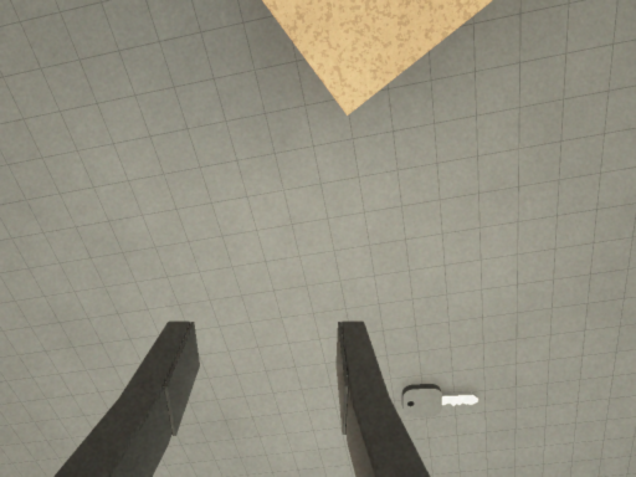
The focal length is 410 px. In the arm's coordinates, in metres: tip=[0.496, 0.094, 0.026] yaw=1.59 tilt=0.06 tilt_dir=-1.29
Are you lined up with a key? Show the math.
Key: at (431, 400)
Spot straight below the gripper: (294, 218)
Error right in the picture ≈ 0.072 m
Error up in the picture ≈ -0.102 m
Picture right, in the arm's axes = (cos(yaw), sin(yaw)) = (cos(1.59), sin(1.59)) = (-0.019, 1.000)
Picture up, in the arm's axes = (-sin(yaw), cos(yaw)) = (-1.000, -0.019)
Move = error right × picture right + error up × picture up = 0.072 × (-0.019, 1.000) + (-0.102) × (-1.000, -0.019) = (0.101, 0.074) m
Goal = tip + move = (0.496, 0.094) + (0.101, 0.074) = (0.597, 0.168) m
Distance to move = √(0.101² + 0.074²) = 0.125 m
Lined up (within 0.02 m)? 0.125 ≥ 0.02, so no
